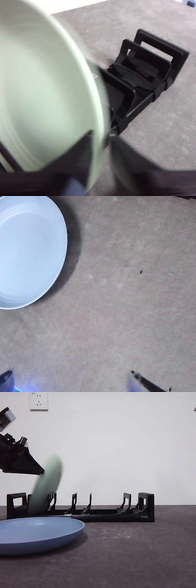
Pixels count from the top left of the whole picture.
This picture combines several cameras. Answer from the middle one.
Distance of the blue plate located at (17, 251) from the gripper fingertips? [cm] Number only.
35.5
